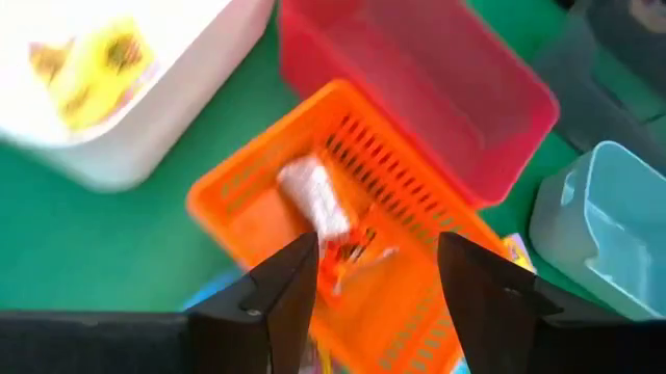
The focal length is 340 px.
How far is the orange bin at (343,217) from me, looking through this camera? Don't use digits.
twenty centimetres
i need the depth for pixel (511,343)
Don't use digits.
seven centimetres
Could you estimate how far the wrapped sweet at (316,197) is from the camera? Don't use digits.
twenty-one centimetres
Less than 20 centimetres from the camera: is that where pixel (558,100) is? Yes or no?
no
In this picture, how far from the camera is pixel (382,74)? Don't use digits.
twenty-nine centimetres
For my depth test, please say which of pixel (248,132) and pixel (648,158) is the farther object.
pixel (648,158)
